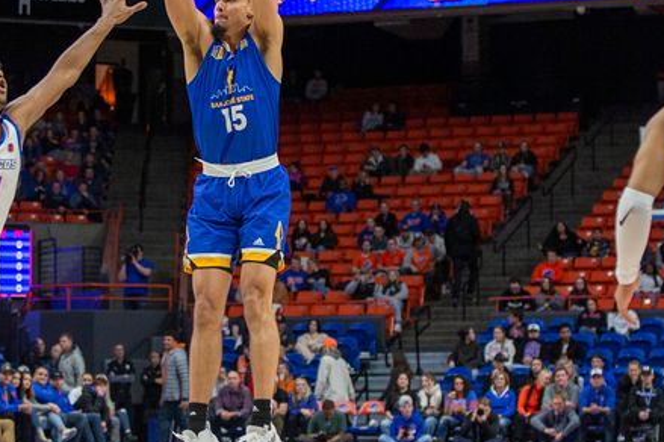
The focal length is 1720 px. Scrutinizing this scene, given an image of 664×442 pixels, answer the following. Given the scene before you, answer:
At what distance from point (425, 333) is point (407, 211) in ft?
10.9

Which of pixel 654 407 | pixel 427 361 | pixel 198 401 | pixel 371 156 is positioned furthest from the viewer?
pixel 371 156

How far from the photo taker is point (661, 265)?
87.6ft

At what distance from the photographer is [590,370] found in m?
23.9

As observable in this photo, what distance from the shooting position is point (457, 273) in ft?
93.7

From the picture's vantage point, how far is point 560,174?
1261 inches

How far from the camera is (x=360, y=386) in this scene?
2646 cm

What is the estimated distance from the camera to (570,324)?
2591 centimetres

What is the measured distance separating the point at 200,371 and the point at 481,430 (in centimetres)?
1421

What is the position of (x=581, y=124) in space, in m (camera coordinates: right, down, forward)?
(4.95, -1.91, 34.27)

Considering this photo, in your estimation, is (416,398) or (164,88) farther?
(164,88)

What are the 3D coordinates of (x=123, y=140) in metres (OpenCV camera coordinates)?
(-4.36, -1.69, 35.69)

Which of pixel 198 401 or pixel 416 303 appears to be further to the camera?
pixel 416 303

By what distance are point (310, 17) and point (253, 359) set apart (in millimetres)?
23596

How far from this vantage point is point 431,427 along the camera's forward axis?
23.6m

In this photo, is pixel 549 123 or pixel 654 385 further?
pixel 549 123

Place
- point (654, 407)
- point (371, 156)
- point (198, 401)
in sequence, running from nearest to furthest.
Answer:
point (198, 401)
point (654, 407)
point (371, 156)

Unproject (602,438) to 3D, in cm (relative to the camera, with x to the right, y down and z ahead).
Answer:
(362, 290, 2331)

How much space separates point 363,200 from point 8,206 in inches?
887

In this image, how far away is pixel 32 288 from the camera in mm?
28488

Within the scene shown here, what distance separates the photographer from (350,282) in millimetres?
28582

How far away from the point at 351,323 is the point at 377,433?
3.89 m

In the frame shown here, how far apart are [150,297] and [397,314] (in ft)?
14.7
